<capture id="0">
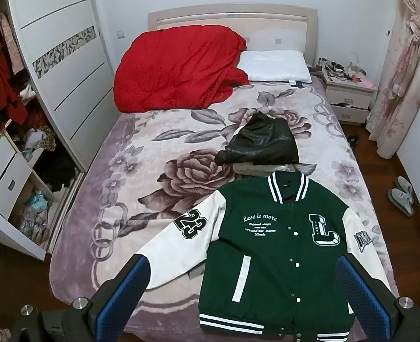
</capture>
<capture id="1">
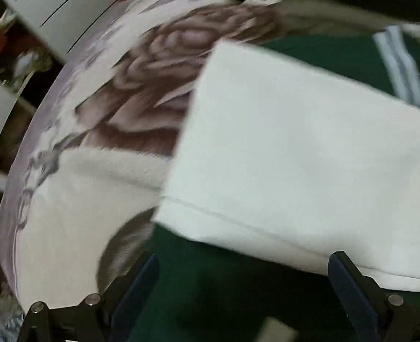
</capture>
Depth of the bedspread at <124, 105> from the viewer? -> About 329 mm.
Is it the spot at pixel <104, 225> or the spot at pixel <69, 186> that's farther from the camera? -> The spot at pixel <69, 186>.
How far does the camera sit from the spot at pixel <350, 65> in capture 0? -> About 1569 mm.
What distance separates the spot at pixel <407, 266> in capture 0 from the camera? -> About 904 mm.
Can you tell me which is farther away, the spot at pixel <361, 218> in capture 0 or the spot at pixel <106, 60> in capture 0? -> The spot at pixel <106, 60> in capture 0.
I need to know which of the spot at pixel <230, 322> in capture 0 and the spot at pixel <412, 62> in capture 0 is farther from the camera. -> The spot at pixel <412, 62> in capture 0.
